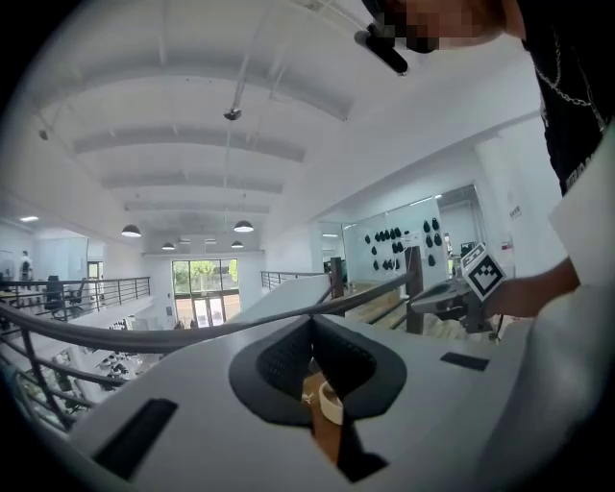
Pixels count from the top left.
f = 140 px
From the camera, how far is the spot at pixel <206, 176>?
Maybe 3.19 m.
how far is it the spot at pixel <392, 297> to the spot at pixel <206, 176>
Straight line: 5.71 m.
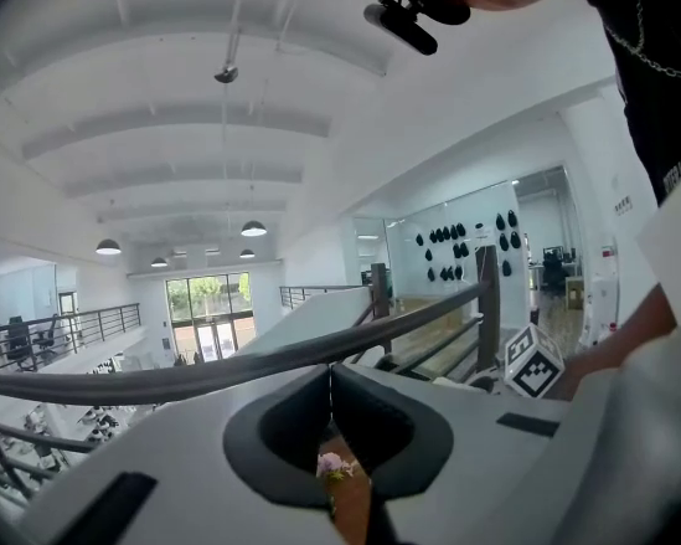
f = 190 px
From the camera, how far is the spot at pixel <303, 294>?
Maybe 4.78 m.
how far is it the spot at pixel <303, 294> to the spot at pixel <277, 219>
Straight line: 2.85 m.
